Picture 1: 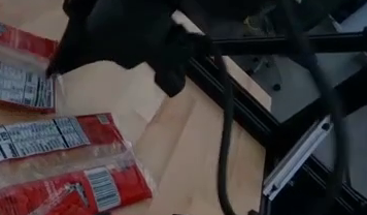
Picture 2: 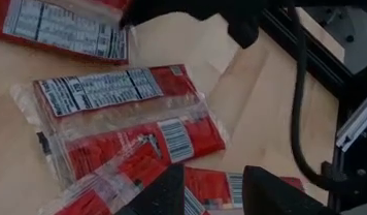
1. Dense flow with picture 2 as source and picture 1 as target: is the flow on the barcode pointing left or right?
left
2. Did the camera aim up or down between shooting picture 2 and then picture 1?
up
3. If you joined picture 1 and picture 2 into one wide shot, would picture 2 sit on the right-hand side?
no
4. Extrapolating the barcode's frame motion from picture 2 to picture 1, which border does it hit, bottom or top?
bottom
